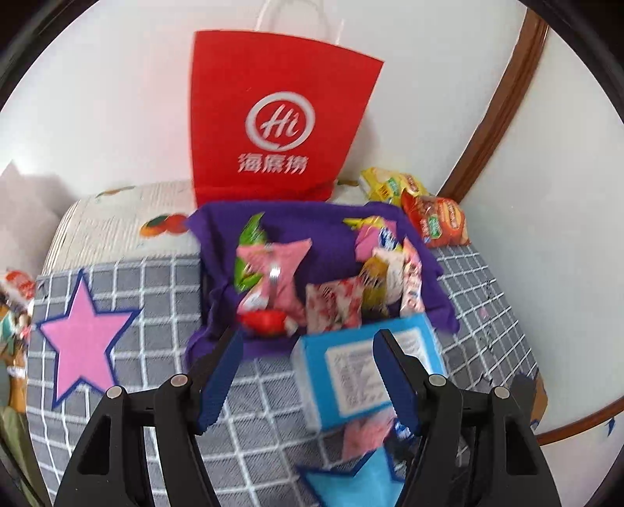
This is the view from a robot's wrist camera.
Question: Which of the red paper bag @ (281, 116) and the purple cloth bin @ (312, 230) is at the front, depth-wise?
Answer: red paper bag

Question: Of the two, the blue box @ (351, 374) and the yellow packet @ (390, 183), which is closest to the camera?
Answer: blue box

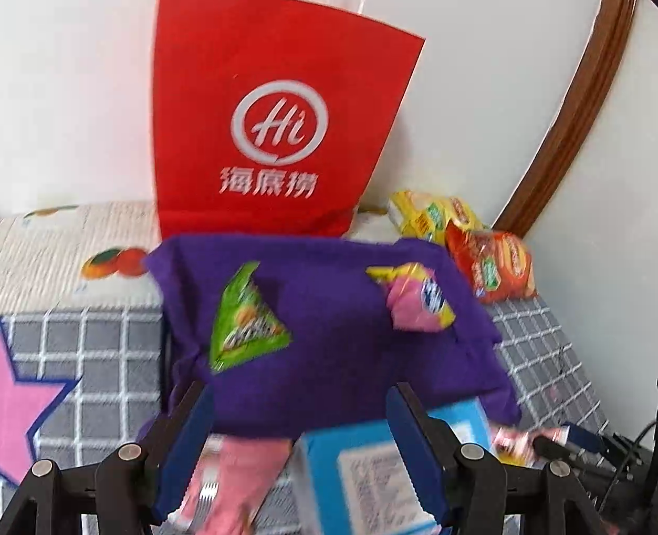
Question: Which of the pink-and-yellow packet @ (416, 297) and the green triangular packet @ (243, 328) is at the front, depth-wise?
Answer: green triangular packet

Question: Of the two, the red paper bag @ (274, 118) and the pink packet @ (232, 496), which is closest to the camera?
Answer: pink packet

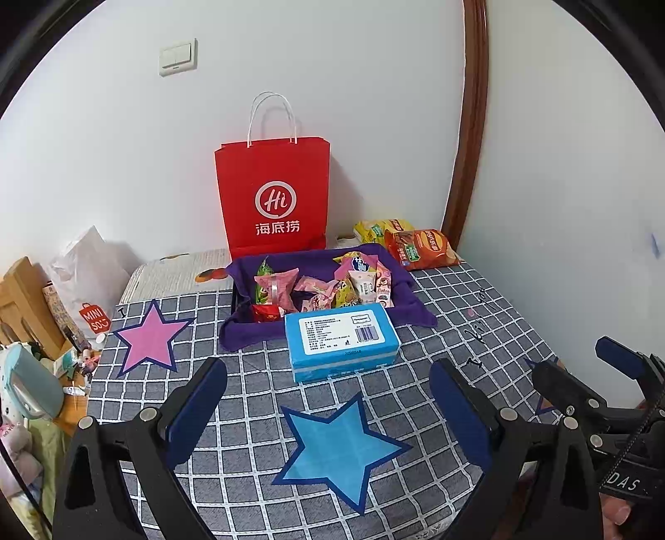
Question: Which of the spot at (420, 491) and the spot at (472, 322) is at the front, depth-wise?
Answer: spot at (420, 491)

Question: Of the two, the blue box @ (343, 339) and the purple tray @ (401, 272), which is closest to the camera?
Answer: blue box

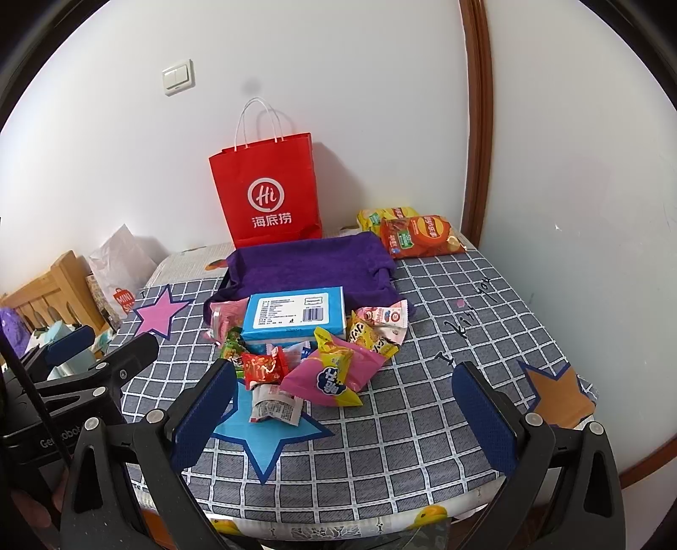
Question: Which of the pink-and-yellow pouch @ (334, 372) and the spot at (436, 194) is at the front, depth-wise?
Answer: pink-and-yellow pouch @ (334, 372)

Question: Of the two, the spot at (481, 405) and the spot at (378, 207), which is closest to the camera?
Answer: spot at (481, 405)

